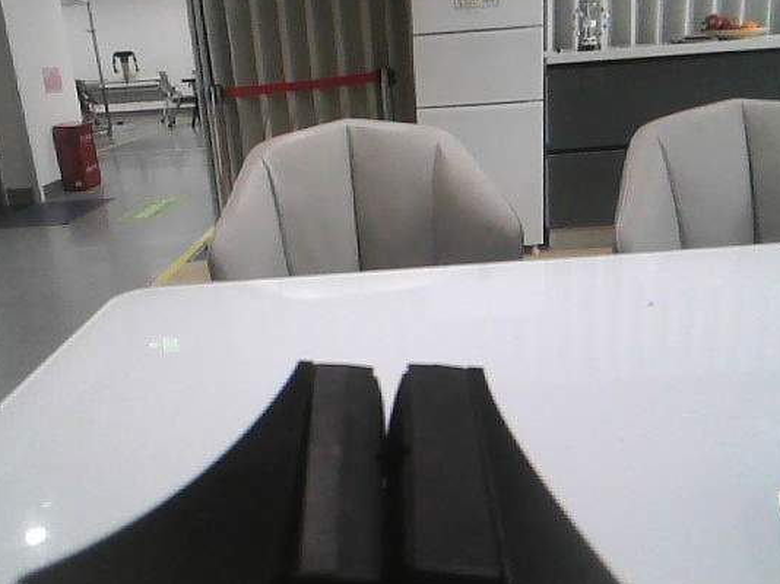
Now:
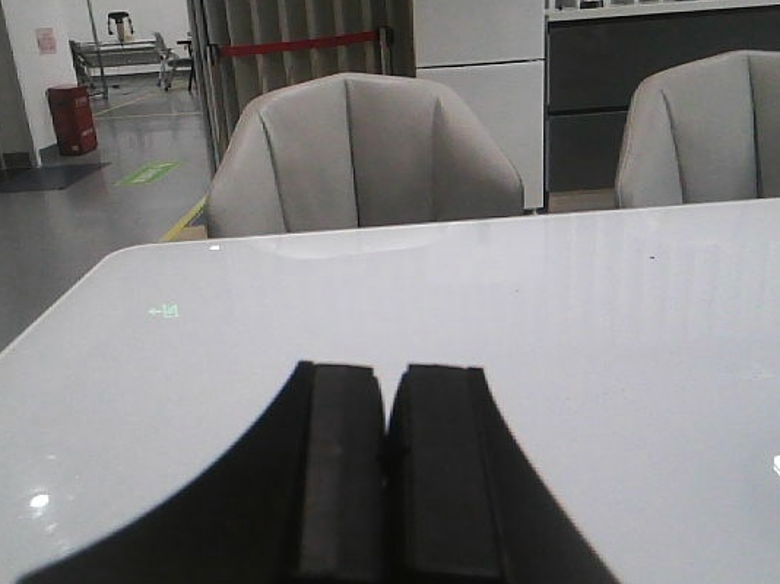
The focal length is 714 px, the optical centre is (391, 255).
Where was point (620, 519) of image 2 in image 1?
[621, 573]
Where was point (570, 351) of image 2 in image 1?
[571, 399]
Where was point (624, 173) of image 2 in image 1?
[623, 218]
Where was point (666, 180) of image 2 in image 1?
[665, 225]
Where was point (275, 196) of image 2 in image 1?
[278, 238]
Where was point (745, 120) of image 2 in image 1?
[741, 166]
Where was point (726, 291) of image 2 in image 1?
[725, 339]
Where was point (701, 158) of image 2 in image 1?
[699, 203]
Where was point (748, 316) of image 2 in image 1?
[747, 365]
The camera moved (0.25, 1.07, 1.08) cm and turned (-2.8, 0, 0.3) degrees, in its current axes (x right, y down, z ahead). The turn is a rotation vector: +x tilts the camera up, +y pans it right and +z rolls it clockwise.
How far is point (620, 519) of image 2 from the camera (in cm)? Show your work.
In image 1: (621, 573)
Lens distortion: small
Without the rotation = (621, 573) rotated by (2.8, 0, -0.3) degrees = (618, 531)
Parallax in y = 531 - 519 = 12 px
Pixels from centre = 531 - 255 = 276 px
Depth = (focal length × move down - pixels from centre × move ahead) / parallax = (714 × 1.07 - 276 × 1.08) / 12 = (763.98 - 298.08) / 12 = 465.9 / 12 = 38.8 cm
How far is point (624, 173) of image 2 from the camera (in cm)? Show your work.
In image 1: (623, 218)
Lens distortion: small
Without the rotation = (623, 218) rotated by (2.8, 0, -0.3) degrees = (624, 182)
Parallax in y = 182 - 173 = 9 px, too small to triangulate
Depth by eye ≈ 100.6 cm
